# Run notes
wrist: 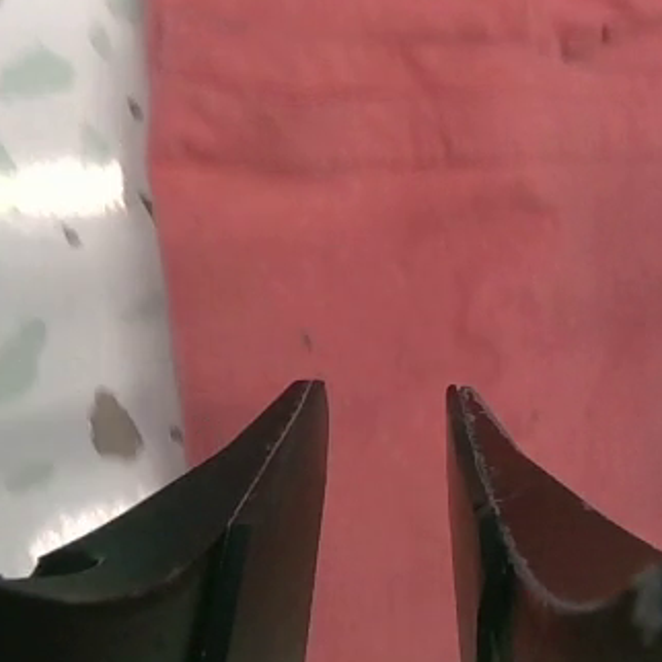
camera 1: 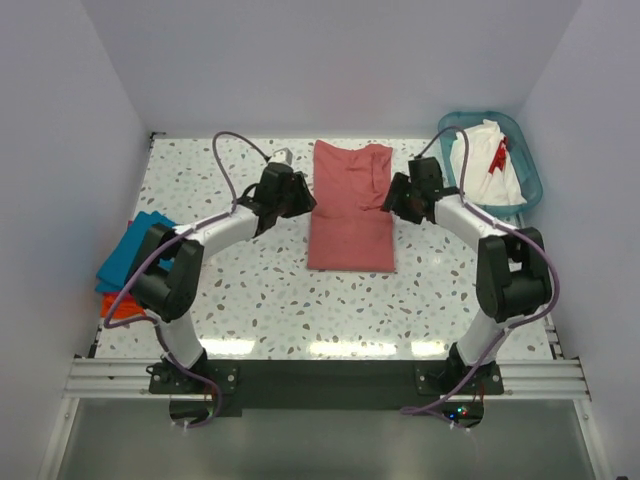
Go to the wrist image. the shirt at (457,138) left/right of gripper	right
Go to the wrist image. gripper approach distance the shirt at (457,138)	4.8 in
